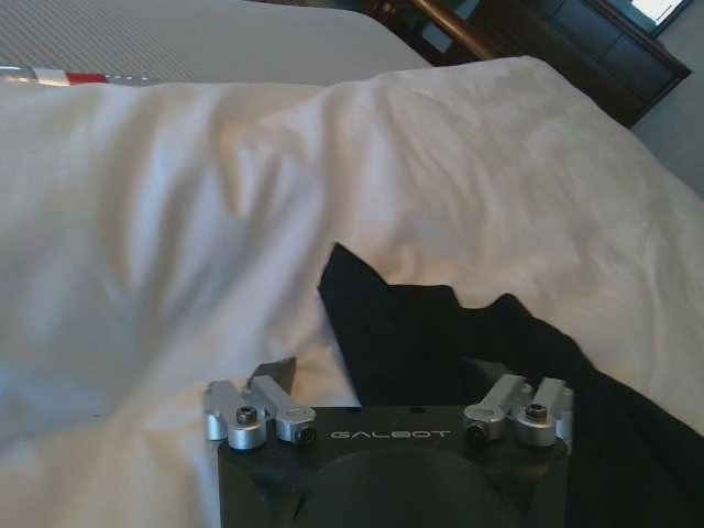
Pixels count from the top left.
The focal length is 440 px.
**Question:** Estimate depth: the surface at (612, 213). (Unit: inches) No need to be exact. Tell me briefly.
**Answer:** About 23 in.

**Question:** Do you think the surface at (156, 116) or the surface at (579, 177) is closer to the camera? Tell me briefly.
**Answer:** The surface at (156, 116).

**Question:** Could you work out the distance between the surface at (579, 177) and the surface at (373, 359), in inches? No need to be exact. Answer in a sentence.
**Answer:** I'd say 22 in.

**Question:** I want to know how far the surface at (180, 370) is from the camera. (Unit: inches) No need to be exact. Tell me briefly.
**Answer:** About 7 in from the camera.

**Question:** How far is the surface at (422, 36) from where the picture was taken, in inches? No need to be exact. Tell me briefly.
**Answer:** Somewhere near 121 in.

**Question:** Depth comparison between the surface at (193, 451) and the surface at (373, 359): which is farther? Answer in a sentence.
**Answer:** The surface at (373, 359) is deeper.

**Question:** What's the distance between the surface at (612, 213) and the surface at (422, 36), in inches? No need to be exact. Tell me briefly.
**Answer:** Roughly 116 in.

